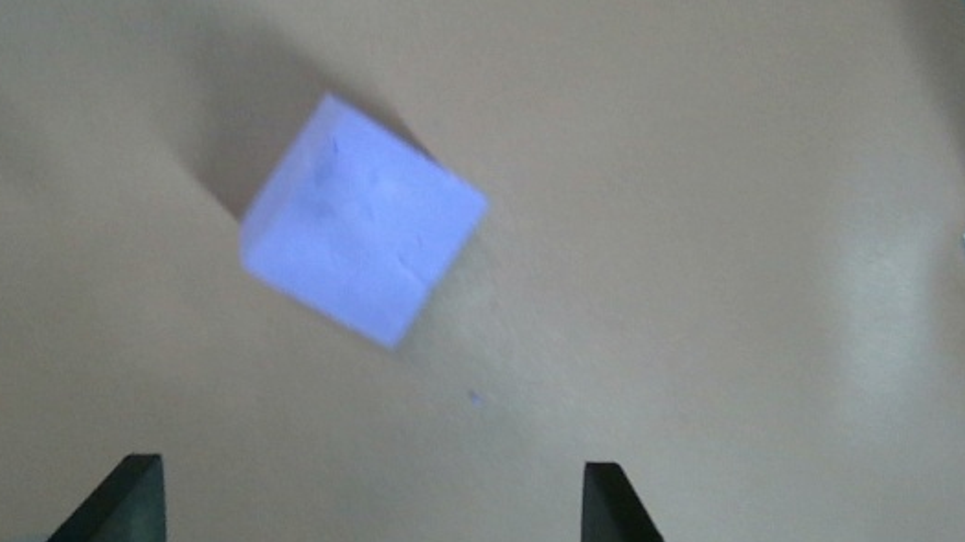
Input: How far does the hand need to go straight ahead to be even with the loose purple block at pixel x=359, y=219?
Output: 7.2 cm.
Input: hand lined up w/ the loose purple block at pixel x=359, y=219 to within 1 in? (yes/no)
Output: No.
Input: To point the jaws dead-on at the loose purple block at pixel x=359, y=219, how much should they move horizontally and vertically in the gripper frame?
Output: 0.9 cm to the left / 5.9 cm up.
